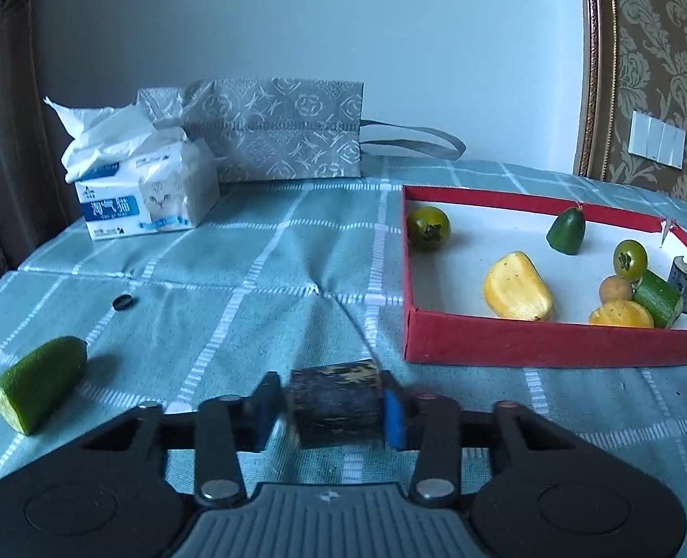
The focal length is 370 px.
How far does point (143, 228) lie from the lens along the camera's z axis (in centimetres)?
32.4

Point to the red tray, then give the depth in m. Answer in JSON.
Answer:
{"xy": [553, 342], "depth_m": 0.159}

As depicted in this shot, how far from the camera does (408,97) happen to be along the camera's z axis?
64.5cm

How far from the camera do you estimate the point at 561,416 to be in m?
0.149

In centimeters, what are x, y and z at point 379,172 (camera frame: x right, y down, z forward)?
(4.7, -13.8, 46.0)

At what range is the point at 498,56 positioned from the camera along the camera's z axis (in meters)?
0.573

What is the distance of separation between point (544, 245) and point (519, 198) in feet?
0.169

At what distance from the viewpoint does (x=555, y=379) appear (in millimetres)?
169

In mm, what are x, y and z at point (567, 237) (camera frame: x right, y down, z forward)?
(191, -37, 270)

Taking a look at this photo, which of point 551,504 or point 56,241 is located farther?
point 56,241

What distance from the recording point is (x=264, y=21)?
0.581 metres

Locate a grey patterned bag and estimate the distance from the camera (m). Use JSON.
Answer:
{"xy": [279, 134], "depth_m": 0.411}

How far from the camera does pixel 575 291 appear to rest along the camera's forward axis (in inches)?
9.18

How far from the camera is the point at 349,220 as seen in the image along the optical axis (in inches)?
13.28

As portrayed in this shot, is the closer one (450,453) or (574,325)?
(450,453)

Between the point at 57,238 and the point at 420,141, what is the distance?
51.1 cm

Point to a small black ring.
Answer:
(122, 303)

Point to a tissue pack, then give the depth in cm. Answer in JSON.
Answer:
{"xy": [151, 197], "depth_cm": 30.4}

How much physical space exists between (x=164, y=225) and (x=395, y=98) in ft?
1.706

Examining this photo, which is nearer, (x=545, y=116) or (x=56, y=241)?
(x=56, y=241)

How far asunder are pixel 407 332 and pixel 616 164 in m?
0.699
